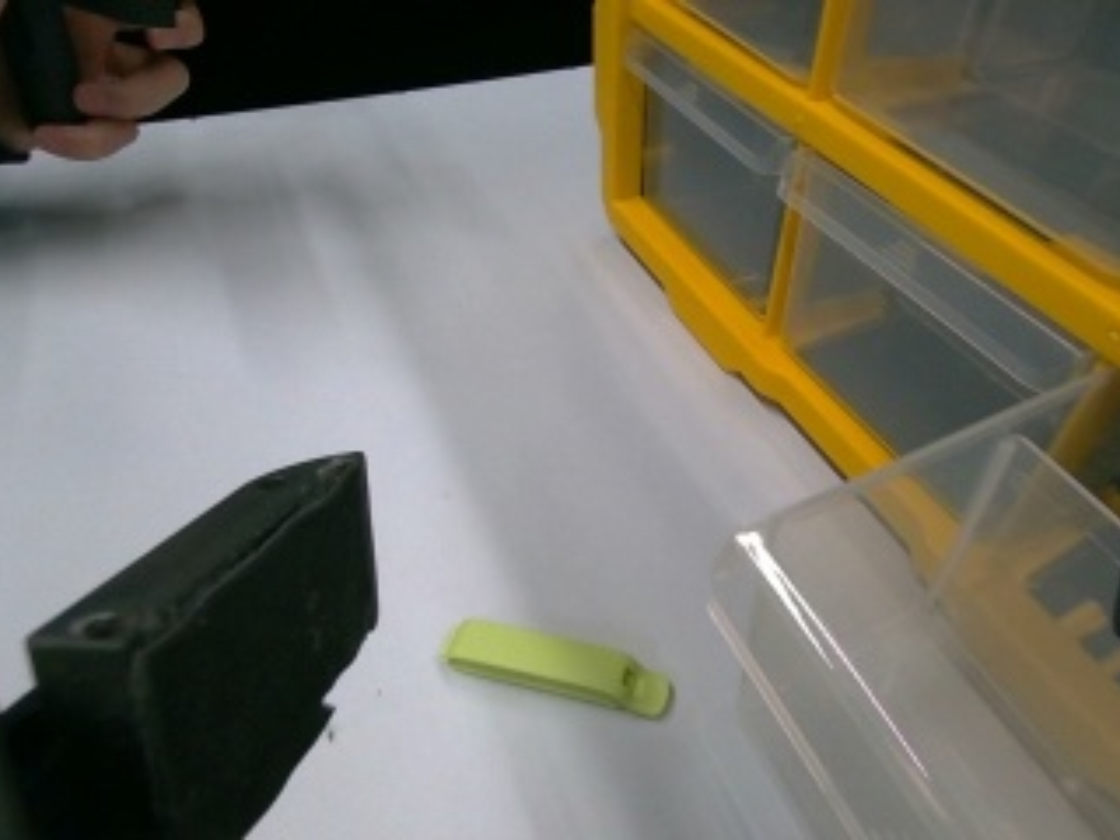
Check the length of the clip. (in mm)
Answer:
68 mm
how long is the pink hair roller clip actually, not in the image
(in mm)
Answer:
Pink hair roller clip not visible
